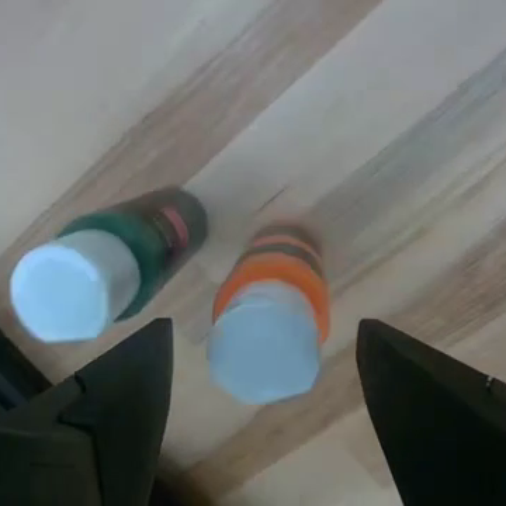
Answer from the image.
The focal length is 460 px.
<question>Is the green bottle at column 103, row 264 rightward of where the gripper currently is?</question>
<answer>No</answer>
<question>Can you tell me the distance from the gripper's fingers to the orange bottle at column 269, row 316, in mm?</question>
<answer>5 millimetres</answer>
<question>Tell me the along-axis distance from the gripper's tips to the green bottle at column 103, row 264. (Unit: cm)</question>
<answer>0.6 centimetres</answer>
